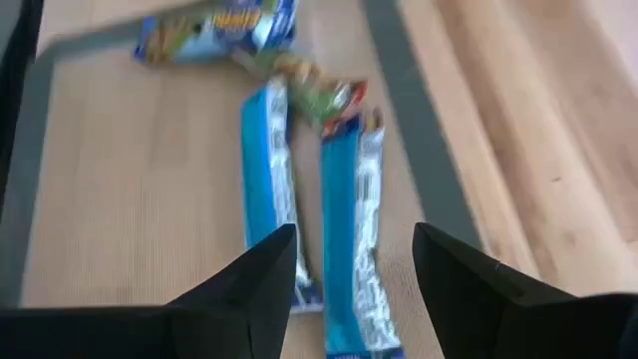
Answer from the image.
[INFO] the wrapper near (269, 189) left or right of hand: left
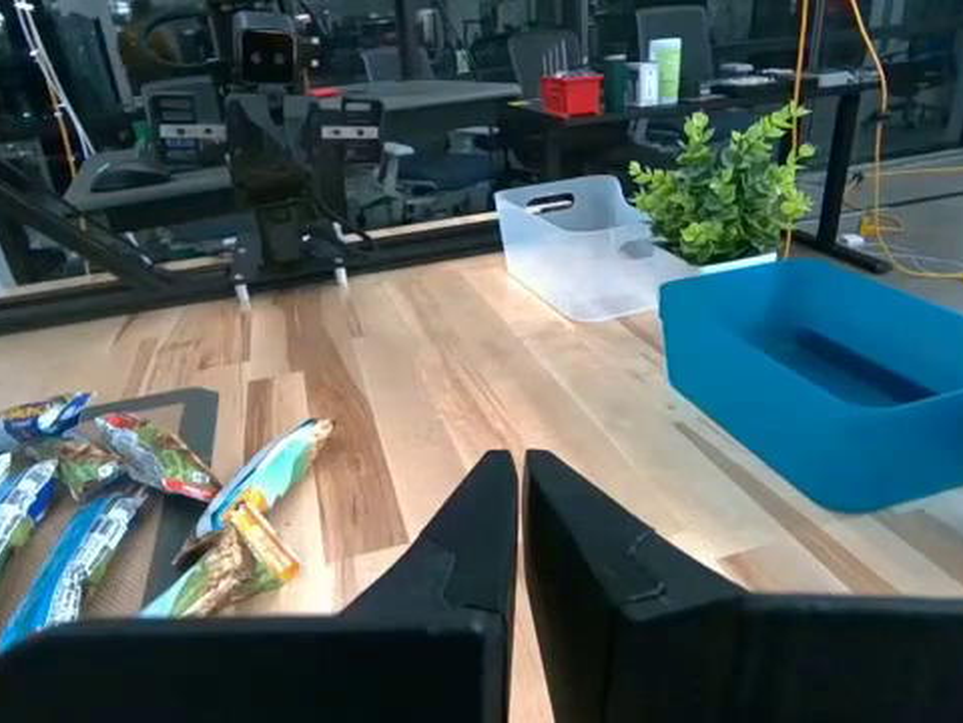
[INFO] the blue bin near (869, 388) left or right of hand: right
